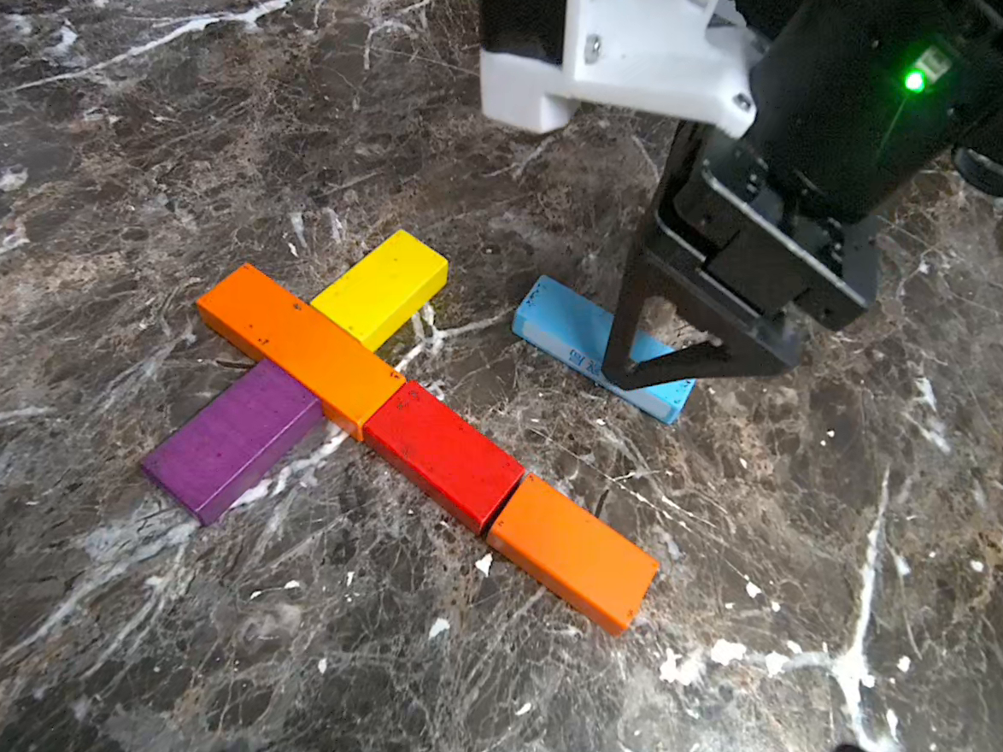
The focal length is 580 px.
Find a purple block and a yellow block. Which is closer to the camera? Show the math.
Purple block: pixel (236, 441), depth ≈ 21.4 cm
Yellow block: pixel (382, 287), depth ≈ 25.9 cm
Compare the depths: 21.4 < 25.9
Answer: purple block
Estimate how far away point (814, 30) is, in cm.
15.0
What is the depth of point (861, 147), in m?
0.16
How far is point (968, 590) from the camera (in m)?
0.26
